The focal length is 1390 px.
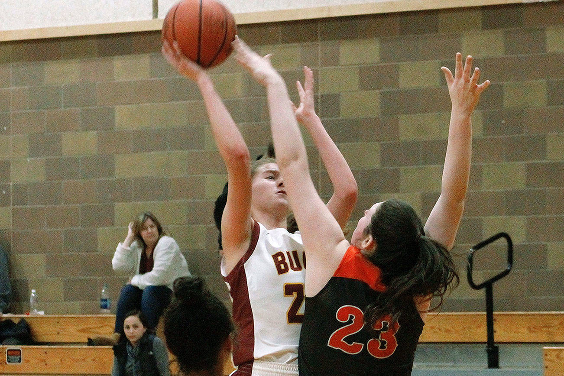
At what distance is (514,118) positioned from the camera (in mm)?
12477

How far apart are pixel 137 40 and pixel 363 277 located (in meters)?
10.4

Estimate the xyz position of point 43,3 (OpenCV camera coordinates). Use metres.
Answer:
(-2.48, -1.92, 14.48)

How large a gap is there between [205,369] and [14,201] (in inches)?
459

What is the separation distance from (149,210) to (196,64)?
30.5ft

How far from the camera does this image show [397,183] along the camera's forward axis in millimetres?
12805

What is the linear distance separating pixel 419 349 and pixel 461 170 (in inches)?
275

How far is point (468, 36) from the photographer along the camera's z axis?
41.8 feet

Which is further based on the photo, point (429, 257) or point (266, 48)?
point (266, 48)

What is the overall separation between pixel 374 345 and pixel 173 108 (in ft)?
33.0

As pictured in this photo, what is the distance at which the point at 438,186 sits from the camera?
1263 centimetres

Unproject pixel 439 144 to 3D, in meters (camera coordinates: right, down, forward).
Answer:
(1.43, -0.40, 12.69)

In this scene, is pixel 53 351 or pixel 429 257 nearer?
pixel 429 257

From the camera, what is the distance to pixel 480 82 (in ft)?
41.7

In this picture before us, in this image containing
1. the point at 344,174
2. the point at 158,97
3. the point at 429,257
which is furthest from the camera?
the point at 158,97

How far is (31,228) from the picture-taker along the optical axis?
47.2 ft

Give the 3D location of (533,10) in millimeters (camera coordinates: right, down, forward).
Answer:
(2263, -1594, 12492)

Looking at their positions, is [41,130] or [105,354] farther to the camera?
[41,130]

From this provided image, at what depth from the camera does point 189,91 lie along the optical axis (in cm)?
1373

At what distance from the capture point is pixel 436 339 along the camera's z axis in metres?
11.1

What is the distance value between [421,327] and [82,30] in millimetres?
10572

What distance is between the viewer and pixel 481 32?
12.7 meters

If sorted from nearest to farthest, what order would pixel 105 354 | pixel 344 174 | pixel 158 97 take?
1. pixel 344 174
2. pixel 105 354
3. pixel 158 97
